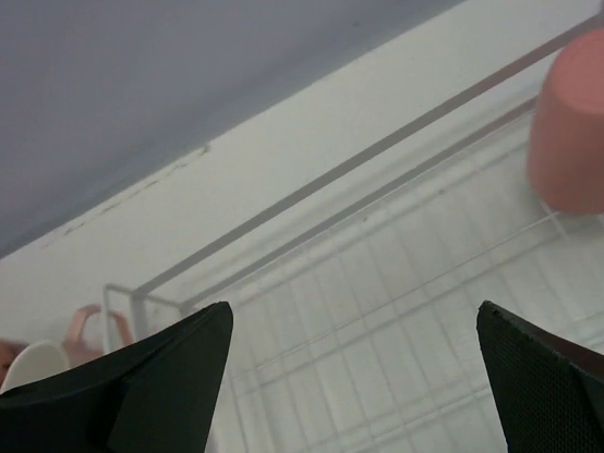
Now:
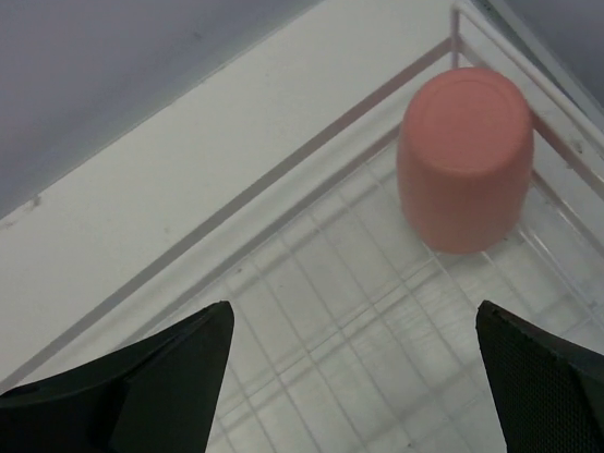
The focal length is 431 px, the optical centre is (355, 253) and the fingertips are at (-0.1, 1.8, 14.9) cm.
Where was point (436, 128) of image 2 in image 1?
[581, 73]
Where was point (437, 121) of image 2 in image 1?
[583, 68]
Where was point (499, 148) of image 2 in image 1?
out of view
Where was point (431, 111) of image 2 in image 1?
[578, 60]
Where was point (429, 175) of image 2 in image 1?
[564, 116]
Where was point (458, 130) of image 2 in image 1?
[601, 75]
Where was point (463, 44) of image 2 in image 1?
out of view
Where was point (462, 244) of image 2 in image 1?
[582, 202]
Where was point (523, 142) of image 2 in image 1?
out of view
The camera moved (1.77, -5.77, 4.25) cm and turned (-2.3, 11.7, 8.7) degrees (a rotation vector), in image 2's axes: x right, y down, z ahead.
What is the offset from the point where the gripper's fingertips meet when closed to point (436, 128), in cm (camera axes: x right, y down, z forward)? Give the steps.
In image 1: (581, 73)
Lens distortion: small
With the camera's turn undone = (581, 73) rotated by (2.3, -11.7, -8.7) degrees = (453, 42)
Parallax in y = 42 - 128 = -86 px
Pixels from centre = 42 - 253 = -211 px
Depth = (focal length * move down - pixels from centre * move ahead) / parallax = (431 * (-5.77) - (-211) * 4.25) / (-86) = (-2486.87 - (-896.75)) / (-86) = -1590.12 / (-86) = 18.5 cm
Right of the camera = (x - centre x) * depth / focal length = (436 - 355) * 18.5 / 431 = 3.5 cm
Down from the camera = (y - centre y) * depth / focal length = (128 - 253) * 18.5 / 431 = -5.4 cm
Offset = (right, down, depth) - fingertips = (3.5, -5.4, 18.5) - (-0.1, 1.8, 14.9) = (3.6, -7.2, 3.6) cm
Between the fingers? no
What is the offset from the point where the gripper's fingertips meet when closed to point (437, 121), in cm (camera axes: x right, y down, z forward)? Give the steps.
In image 1: (583, 68)
Lens distortion: small
With the camera's turn undone = (583, 68) rotated by (2.3, -11.7, -8.7) degrees = (454, 38)
Parallax in y = 38 - 121 = -83 px
Pixels from centre = 38 - 253 = -215 px
Depth = (focal length * move down - pixels from centre * move ahead) / parallax = (431 * (-5.77) - (-215) * 4.25) / (-83) = (-2486.87 - (-913.75)) / (-83) = -1573.12 / (-83) = 19.0 cm
Right of the camera = (x - centre x) * depth / focal length = (437 - 355) * 19.0 / 431 = 3.6 cm
Down from the camera = (y - centre y) * depth / focal length = (121 - 253) * 19.0 / 431 = -5.8 cm
Offset = (right, down, depth) - fingertips = (3.6, -5.8, 19.0) - (-0.1, 1.8, 14.9) = (3.7, -7.6, 4.1) cm
Between the fingers? no
